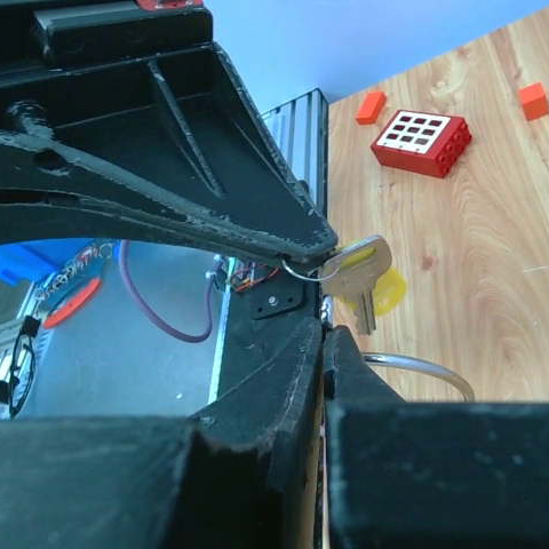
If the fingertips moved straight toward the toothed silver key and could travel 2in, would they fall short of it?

No.

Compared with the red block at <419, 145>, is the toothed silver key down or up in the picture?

Down.

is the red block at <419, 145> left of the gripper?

No.

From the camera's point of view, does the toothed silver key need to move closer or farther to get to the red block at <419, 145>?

Farther.

